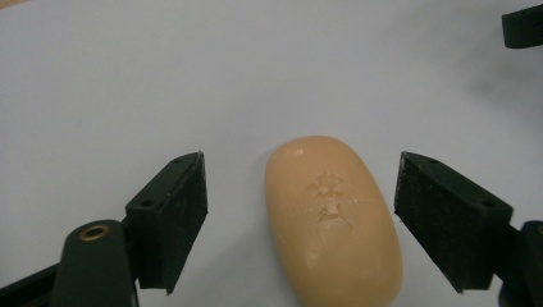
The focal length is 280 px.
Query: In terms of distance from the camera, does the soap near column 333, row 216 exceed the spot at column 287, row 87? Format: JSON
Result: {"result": false}
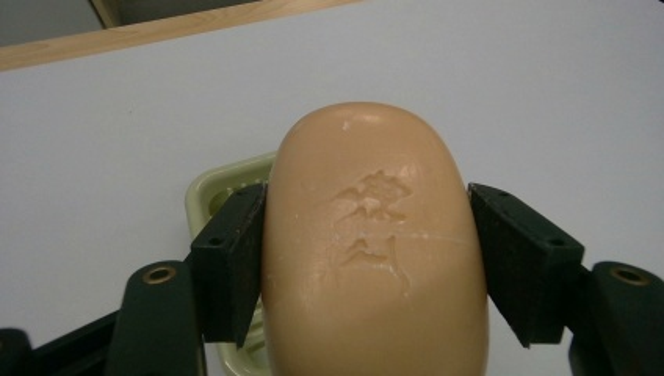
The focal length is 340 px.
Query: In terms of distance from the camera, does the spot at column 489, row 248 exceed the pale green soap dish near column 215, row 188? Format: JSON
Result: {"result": false}
